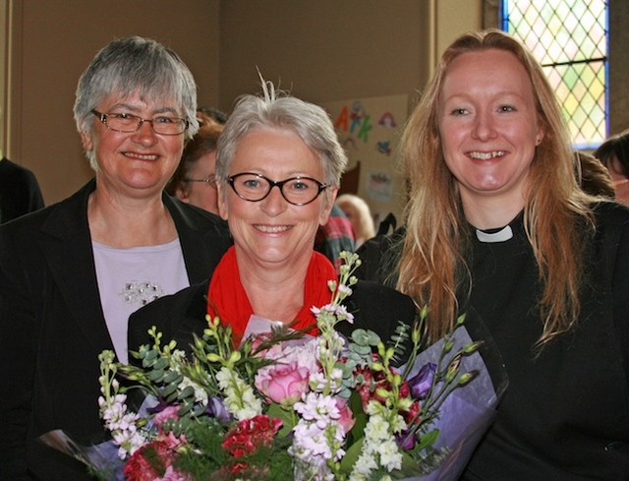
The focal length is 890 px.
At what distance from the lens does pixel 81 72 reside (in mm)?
7859

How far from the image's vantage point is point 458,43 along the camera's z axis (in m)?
2.39

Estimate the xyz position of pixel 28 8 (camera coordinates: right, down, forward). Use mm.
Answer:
(-2398, -1942, 7449)

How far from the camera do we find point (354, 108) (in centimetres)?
841

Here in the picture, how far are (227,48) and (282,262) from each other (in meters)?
7.67

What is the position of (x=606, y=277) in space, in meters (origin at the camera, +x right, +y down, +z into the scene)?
(0.67, 0.09, 2.05)

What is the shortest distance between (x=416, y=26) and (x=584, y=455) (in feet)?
21.3

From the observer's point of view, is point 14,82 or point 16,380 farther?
point 14,82

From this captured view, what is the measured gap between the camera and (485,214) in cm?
231

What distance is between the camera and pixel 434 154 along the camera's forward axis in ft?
8.27

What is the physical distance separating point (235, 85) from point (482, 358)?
8254 millimetres

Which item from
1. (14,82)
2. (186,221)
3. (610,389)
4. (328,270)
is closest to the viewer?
(610,389)

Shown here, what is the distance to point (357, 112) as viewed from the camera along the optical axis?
8383 mm

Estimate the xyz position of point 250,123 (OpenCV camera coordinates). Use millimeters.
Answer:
(-160, -291, 2213)

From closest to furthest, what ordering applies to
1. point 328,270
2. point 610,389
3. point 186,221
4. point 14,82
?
point 610,389
point 328,270
point 186,221
point 14,82

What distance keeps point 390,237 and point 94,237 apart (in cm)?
87

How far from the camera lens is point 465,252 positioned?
233 centimetres

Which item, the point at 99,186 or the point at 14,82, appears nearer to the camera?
the point at 99,186

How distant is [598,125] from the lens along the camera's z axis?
7.84 metres

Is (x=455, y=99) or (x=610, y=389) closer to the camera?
(x=610, y=389)

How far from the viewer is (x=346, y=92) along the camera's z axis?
28.0ft

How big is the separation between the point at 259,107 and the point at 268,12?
722 centimetres

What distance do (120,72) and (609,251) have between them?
1.42 m
